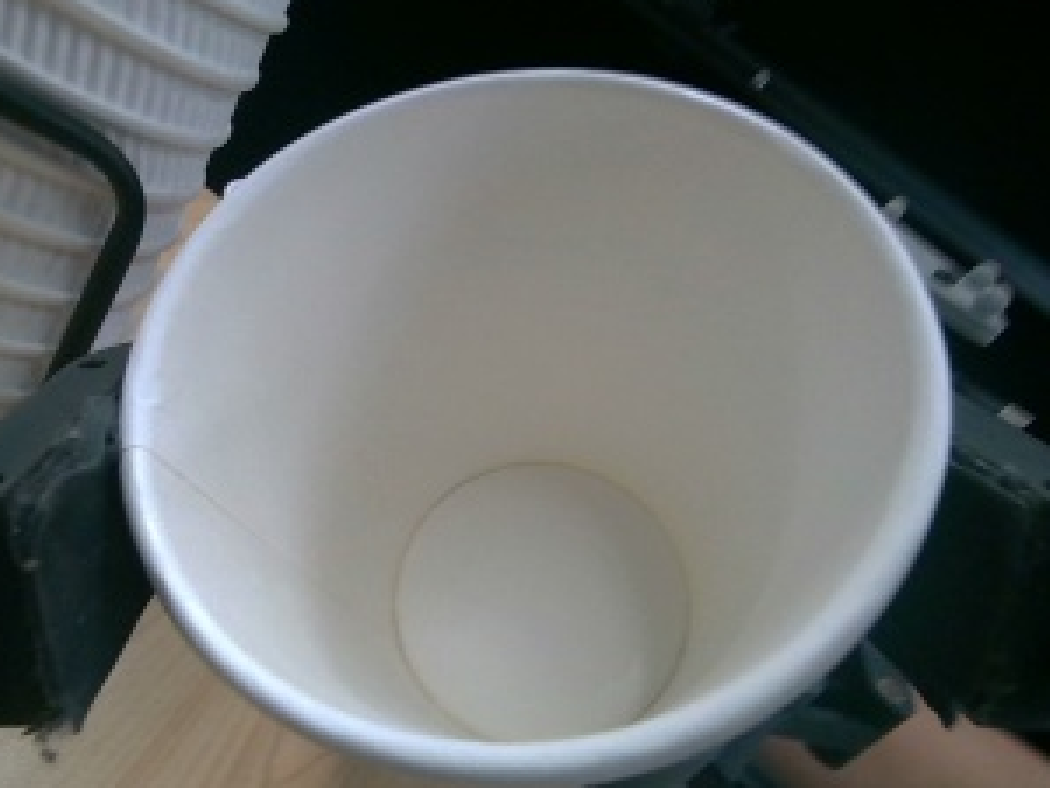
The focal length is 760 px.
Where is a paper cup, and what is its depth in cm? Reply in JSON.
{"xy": [537, 386], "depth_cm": 12.1}
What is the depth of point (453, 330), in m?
0.113
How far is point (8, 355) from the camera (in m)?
0.172
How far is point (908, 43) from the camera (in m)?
1.534
